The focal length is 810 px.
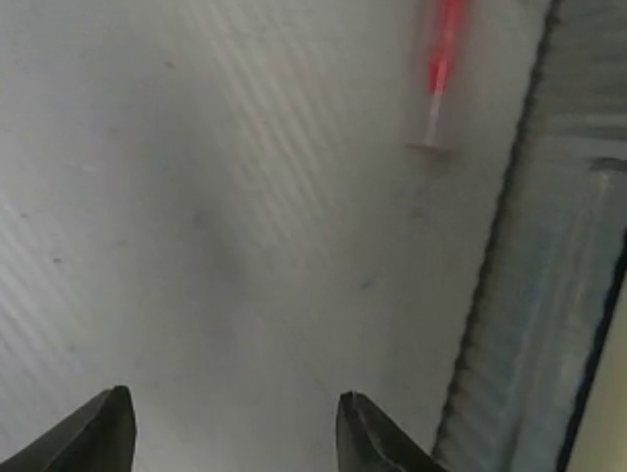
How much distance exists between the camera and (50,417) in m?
0.208

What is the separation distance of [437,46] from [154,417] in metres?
0.122

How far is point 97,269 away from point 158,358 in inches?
1.13

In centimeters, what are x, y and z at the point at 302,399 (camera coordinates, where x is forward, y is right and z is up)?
(22.0, -0.3, -4.5)

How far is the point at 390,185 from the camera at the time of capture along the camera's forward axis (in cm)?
21.5

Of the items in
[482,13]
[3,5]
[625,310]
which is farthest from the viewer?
[482,13]

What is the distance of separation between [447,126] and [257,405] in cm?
9.0

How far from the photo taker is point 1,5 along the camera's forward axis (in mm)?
191

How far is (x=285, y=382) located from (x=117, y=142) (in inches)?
3.05

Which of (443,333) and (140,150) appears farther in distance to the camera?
(443,333)

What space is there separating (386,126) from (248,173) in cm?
3.7

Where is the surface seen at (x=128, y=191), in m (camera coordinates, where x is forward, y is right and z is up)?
(0.203, -0.047, 0.011)

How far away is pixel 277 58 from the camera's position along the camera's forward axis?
20.5cm

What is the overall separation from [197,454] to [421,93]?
11.3 cm

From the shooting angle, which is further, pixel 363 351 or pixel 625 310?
pixel 363 351

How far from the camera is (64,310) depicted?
204mm

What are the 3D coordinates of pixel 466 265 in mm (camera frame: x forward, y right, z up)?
(222, 41, -9)

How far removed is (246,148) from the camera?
20.7 cm

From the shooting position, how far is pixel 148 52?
0.652ft

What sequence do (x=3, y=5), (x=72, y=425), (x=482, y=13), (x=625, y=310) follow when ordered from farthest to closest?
(x=482, y=13) → (x=3, y=5) → (x=625, y=310) → (x=72, y=425)

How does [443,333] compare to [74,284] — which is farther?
[443,333]

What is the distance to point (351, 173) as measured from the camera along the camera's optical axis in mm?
213

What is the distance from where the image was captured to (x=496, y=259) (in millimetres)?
218
